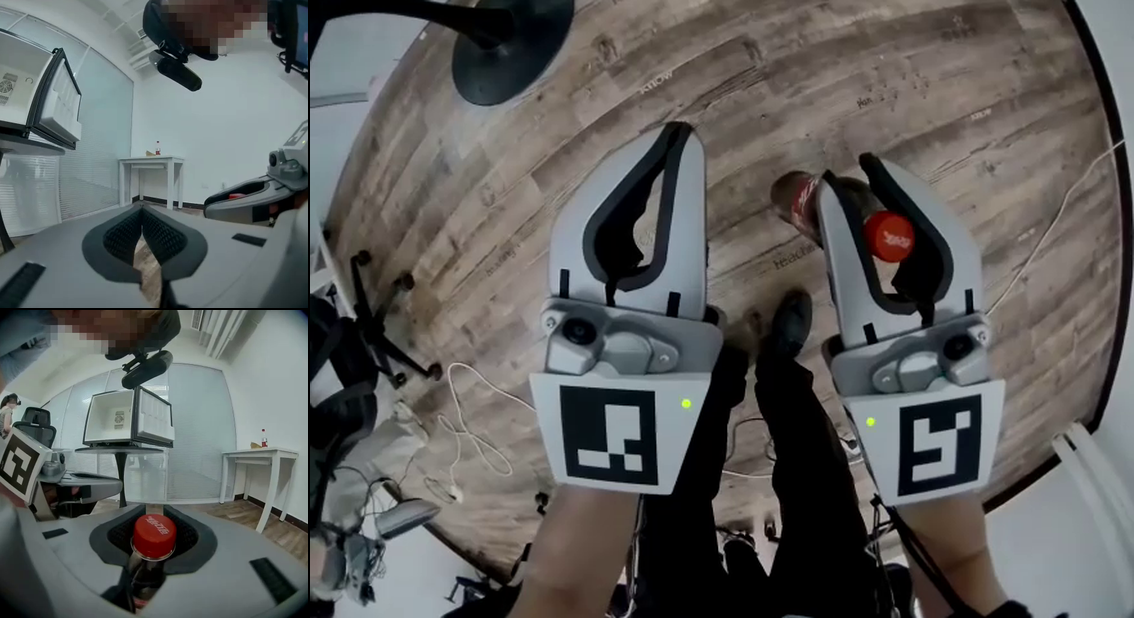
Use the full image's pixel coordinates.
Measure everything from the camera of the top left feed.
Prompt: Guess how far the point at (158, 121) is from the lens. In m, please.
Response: about 1.741 meters

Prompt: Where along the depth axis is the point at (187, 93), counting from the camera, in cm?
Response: about 159.3 centimeters

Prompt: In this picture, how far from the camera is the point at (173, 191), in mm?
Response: about 1029 millimeters

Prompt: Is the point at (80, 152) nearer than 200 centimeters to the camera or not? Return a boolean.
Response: true

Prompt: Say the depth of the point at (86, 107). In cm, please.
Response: about 100.2 centimeters

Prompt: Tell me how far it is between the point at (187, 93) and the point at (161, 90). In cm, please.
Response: about 50.2 centimeters

